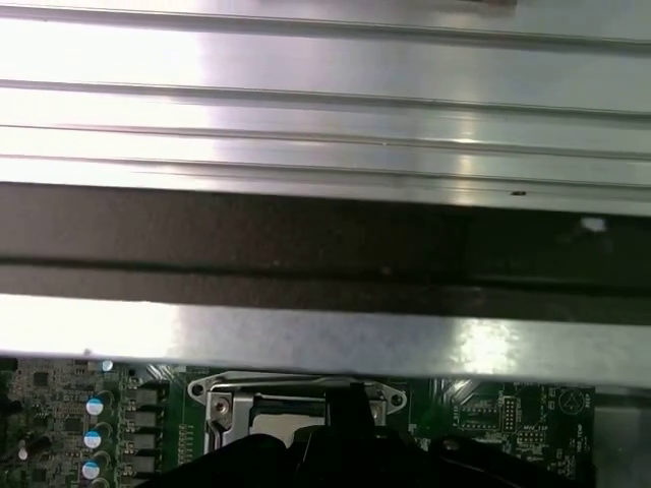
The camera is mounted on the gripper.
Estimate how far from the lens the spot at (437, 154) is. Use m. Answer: 0.225 m.
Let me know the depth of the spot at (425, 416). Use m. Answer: 0.191 m.
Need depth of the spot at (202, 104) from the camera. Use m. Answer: 0.221 m.
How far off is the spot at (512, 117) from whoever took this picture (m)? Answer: 0.224 m.
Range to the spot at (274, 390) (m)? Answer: 0.187 m.
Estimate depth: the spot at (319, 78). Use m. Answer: 0.219 m.
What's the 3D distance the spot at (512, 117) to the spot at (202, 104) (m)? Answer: 0.172 m.
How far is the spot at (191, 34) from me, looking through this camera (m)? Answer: 0.217 m.
